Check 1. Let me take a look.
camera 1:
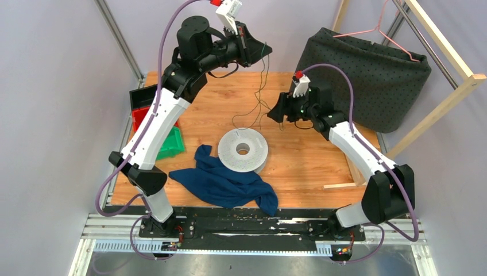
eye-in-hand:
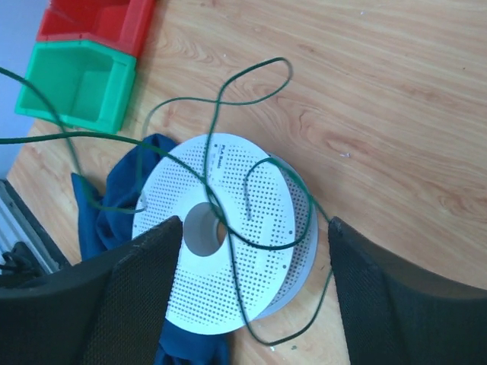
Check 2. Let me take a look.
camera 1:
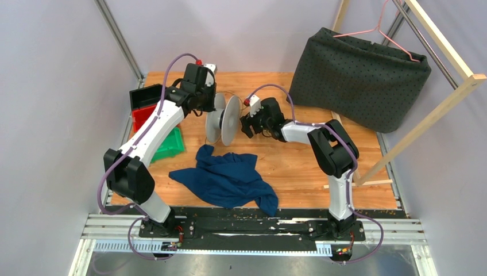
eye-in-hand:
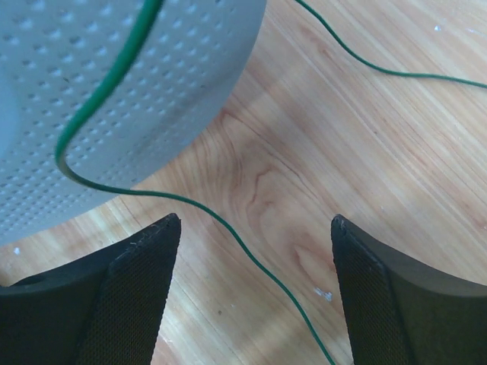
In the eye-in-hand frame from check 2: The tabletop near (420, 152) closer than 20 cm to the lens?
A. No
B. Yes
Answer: B
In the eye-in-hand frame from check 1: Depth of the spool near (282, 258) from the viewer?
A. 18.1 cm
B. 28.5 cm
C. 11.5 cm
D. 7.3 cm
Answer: B
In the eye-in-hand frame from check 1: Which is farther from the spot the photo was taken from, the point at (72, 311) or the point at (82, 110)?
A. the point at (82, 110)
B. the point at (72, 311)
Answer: A
